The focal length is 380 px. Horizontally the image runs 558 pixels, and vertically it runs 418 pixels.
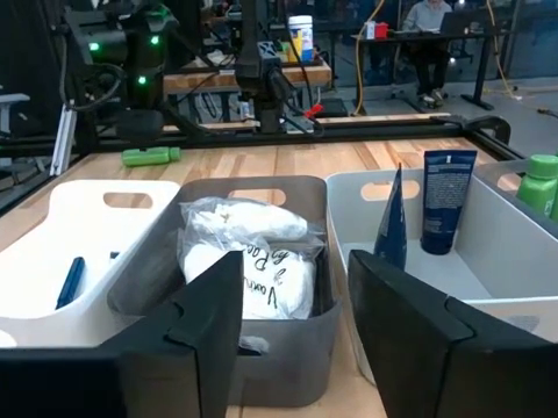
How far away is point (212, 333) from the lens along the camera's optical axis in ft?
0.227

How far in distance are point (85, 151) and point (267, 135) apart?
0.358 metres

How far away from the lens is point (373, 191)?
0.379 meters

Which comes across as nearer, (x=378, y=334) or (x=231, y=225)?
(x=378, y=334)

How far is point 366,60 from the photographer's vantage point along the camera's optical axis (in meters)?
4.074

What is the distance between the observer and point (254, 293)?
0.249 meters

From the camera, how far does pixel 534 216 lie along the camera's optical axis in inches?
11.11

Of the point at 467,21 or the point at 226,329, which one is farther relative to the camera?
the point at 467,21

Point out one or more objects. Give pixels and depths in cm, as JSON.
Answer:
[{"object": "dark tube", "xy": [443, 197], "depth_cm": 35.3}, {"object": "grey tray", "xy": [291, 362], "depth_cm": 20.9}, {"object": "white tray", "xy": [2, 290], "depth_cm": 31.0}]

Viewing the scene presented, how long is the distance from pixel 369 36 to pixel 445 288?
3714 mm

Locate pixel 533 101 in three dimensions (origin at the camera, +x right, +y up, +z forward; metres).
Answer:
(2.697, 1.144, 4.069)

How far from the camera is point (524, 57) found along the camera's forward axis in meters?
4.485

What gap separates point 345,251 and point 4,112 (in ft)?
7.234

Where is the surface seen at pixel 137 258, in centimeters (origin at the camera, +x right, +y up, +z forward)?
(-10.4, -3.6, 27.6)

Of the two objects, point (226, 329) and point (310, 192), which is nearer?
point (226, 329)

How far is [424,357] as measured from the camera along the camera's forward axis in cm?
6.7

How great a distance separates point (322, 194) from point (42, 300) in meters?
0.273

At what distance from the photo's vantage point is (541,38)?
436.2 centimetres
